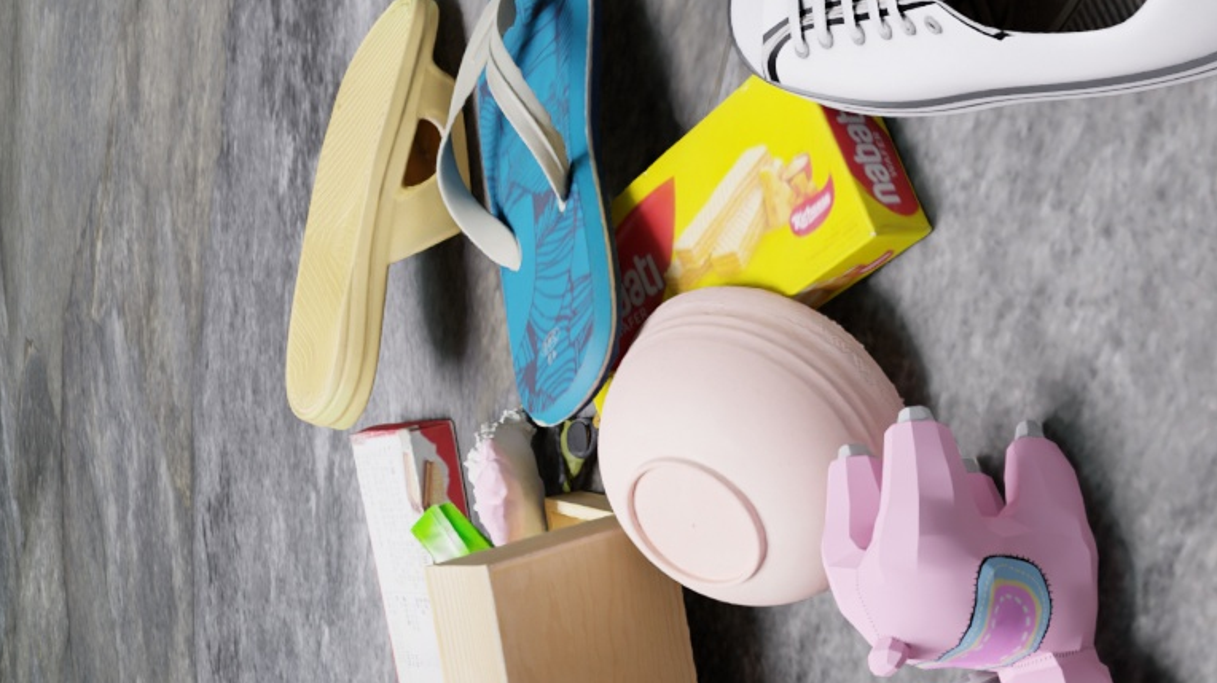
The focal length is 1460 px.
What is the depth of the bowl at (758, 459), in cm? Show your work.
Endpoints: (804, 304), (685, 588)
True span ≈ 13.5 cm
Apparent span = sqrt((804 - 685)^2 + (588 - 304)^2) = 308 px
Depth = focal length * true span / apparent span = 1460 * 13.5 / 308 = 64.0 cm
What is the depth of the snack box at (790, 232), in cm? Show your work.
Endpoints: (615, 256), (911, 181)
True span ≈ 14.1 cm
Apparent span = sqrt((911 - 615)^2 + (256 - 181)^2) = 305 px
Depth = focal length * true span / apparent span = 1460 * 14.1 / 305 = 67.5 cm
